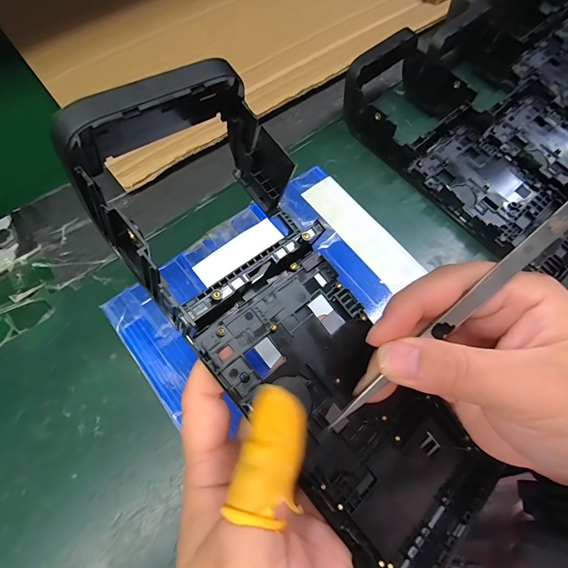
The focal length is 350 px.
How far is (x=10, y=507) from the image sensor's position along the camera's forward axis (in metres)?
0.188

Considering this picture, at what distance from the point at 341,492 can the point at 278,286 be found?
0.090m

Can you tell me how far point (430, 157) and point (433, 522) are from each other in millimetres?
252

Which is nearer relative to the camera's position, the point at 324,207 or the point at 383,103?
the point at 324,207

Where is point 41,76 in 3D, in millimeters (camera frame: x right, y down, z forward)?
(-214, -182, 317)

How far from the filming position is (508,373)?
0.377 feet

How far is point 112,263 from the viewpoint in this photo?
0.809 feet

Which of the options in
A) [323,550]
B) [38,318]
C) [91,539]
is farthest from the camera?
[38,318]

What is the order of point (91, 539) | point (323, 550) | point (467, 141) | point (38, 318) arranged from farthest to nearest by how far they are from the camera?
1. point (467, 141)
2. point (38, 318)
3. point (91, 539)
4. point (323, 550)

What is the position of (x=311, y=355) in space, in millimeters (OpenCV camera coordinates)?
(13, 32, 154)

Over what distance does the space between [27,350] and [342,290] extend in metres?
0.202

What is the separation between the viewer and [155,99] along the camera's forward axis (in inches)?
4.79

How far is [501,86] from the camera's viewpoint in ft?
1.060

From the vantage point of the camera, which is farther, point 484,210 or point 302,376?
point 484,210

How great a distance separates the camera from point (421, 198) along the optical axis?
0.275m

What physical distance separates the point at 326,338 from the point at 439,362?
5.1 centimetres

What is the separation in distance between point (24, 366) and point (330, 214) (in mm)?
225

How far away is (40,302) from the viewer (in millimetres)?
233

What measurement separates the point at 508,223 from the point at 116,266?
28.9cm

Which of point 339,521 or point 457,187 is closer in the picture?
point 339,521

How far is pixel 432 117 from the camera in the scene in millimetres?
308

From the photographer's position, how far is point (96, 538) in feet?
0.599

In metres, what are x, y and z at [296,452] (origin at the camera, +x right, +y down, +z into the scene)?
(0.004, 0.055, 0.111)
